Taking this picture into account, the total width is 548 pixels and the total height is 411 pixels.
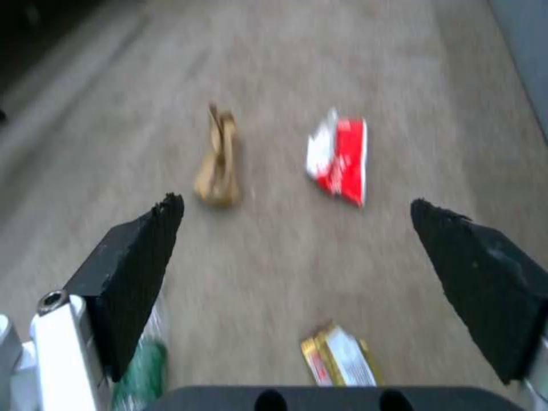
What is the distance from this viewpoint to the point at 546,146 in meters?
0.45

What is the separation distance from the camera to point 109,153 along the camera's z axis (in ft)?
2.11

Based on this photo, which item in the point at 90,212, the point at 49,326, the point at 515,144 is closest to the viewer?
the point at 49,326

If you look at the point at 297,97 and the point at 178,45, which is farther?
the point at 178,45

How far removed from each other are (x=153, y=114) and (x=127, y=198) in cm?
21.5

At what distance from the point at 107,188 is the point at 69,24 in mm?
937

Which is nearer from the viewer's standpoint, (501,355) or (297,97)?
(501,355)

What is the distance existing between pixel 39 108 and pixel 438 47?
3.587 ft

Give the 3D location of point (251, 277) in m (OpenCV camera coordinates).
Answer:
(-0.035, 0.081, 0.422)

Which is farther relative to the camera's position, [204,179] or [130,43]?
[130,43]

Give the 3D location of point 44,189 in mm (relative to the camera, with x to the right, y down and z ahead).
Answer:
(-513, -28, 613)

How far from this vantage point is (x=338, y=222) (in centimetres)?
44.6

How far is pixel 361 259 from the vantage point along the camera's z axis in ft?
1.34

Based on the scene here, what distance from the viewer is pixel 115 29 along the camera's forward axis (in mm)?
1039

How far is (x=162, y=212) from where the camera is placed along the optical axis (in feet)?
0.34

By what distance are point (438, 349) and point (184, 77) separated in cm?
73.7

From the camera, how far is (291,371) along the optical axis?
0.35 metres

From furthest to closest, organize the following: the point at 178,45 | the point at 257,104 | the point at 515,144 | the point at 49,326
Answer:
the point at 178,45, the point at 257,104, the point at 515,144, the point at 49,326

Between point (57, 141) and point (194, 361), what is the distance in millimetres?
623

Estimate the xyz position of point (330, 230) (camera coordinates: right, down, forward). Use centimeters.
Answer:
(8.9, 2.9, 44.1)

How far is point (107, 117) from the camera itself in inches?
28.61

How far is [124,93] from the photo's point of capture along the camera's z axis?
2.540 ft

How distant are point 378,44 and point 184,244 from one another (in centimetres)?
58.6
